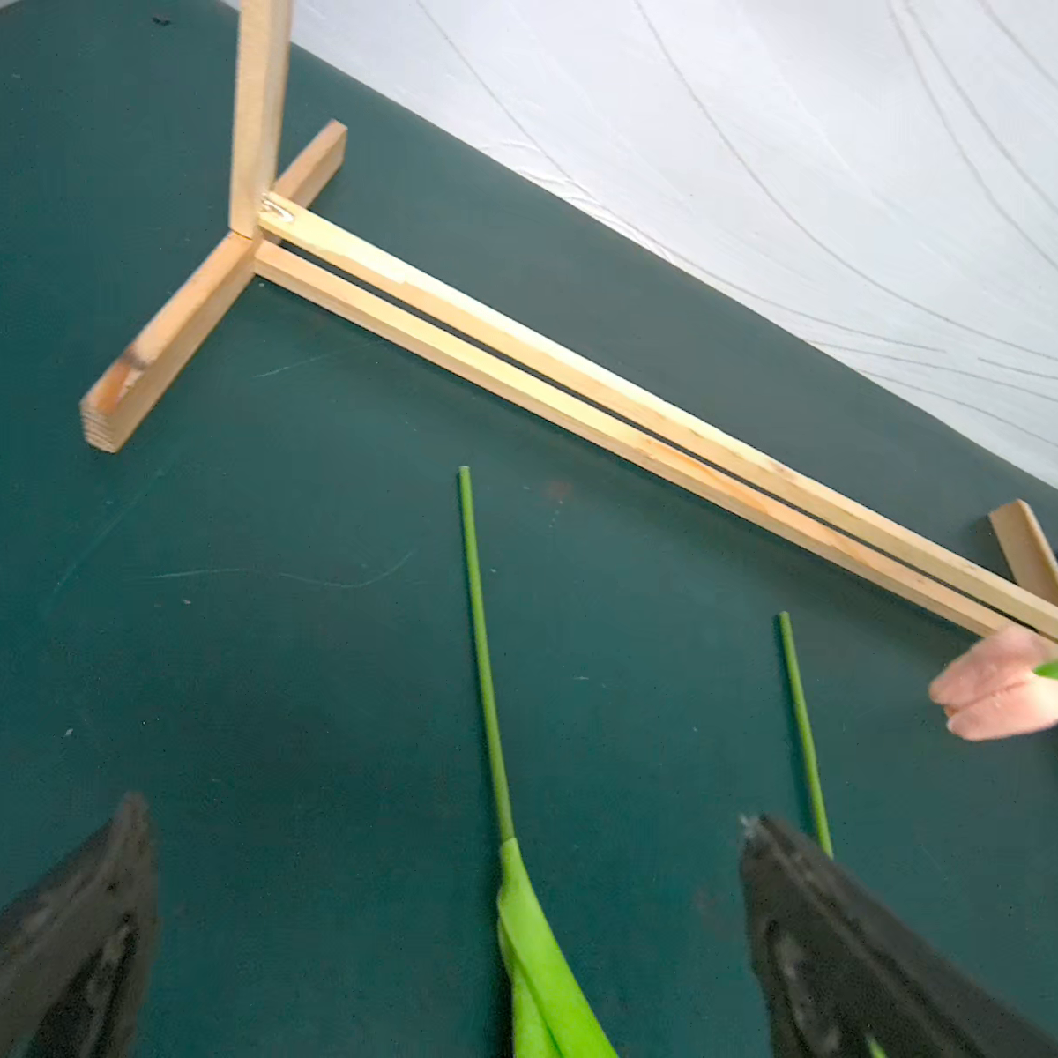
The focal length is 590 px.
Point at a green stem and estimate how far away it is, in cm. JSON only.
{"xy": [470, 534], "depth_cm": 28.0}
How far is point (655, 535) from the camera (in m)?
0.33
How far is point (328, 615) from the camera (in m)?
0.24
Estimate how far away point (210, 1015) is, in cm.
16.5
